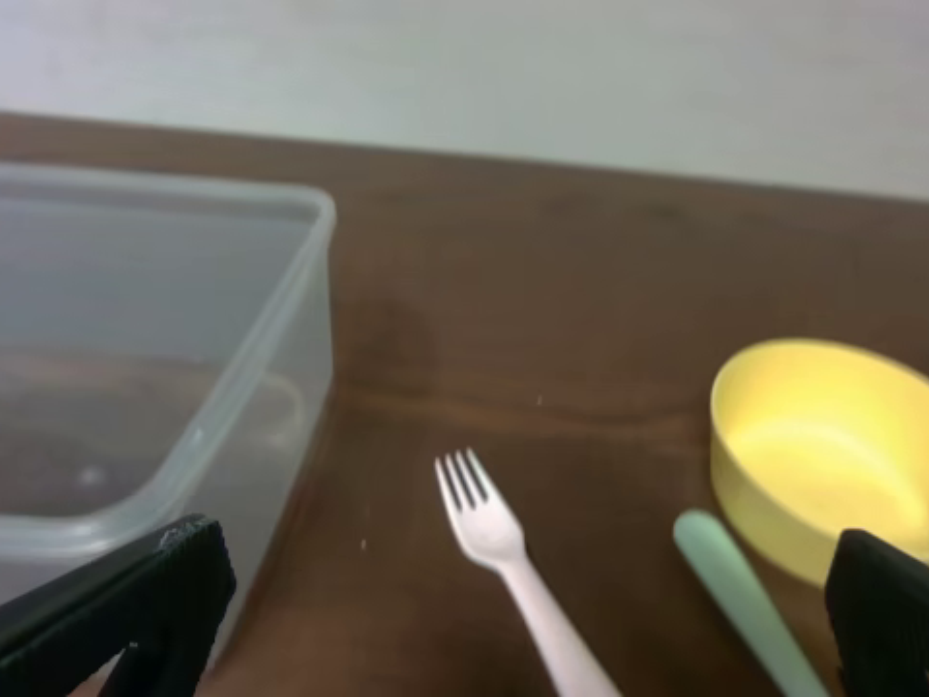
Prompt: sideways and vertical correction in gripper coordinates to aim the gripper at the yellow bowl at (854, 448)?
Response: Right by 16.8 cm, down by 10.6 cm.

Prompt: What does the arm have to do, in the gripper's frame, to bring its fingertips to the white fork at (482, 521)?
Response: Left by 1.6 cm, down by 10.6 cm, forward by 13.8 cm.

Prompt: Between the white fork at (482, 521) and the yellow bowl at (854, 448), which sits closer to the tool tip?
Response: The white fork.

